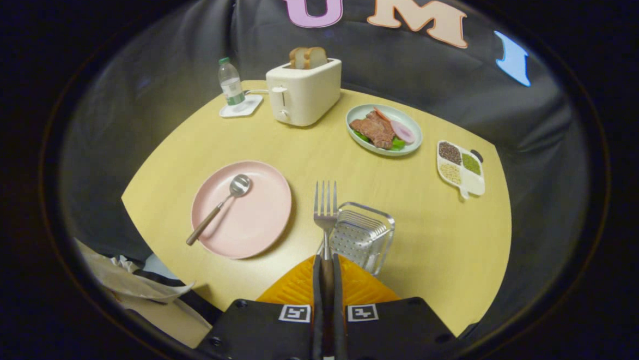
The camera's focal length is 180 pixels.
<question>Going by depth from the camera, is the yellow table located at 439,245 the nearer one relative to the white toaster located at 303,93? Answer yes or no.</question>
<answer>yes</answer>
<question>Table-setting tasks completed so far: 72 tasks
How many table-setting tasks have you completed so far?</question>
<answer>72 tasks</answer>
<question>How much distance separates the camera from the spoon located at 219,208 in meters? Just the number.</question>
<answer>0.300</answer>
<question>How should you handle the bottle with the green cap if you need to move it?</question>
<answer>Grip it gently around the body and keep it upright so it doesn't get crushed or spill.</answer>
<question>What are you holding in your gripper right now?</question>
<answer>I'm holding a fork with its metal tines pointing away from me.</answer>
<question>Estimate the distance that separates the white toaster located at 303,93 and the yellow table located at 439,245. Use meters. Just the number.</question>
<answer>0.454</answer>
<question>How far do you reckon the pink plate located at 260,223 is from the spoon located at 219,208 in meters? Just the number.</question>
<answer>0.089</answer>
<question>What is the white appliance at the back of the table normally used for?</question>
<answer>It is used for toasting slices of bread.</answer>
